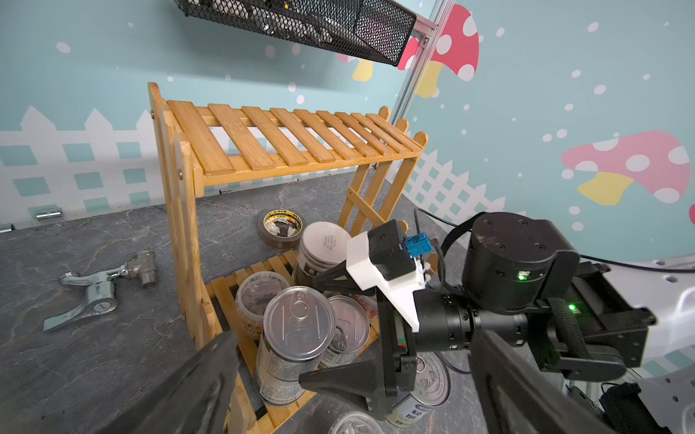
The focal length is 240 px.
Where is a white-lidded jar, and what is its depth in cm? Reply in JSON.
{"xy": [264, 284], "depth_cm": 33.0}
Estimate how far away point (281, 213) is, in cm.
54.5
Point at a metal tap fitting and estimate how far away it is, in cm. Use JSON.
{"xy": [100, 303], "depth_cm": 30.4}
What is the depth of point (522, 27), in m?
0.58
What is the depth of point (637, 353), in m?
0.19
